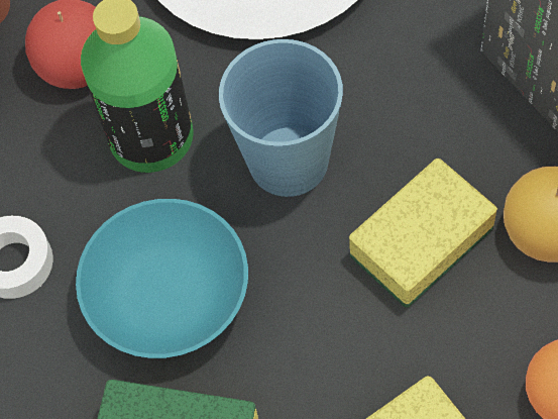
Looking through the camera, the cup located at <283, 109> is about 40 inches away.
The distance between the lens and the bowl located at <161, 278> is 39 inches.
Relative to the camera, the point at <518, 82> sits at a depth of 41 inches.
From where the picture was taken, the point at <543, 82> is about 39 inches away.
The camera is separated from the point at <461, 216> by 38 inches.
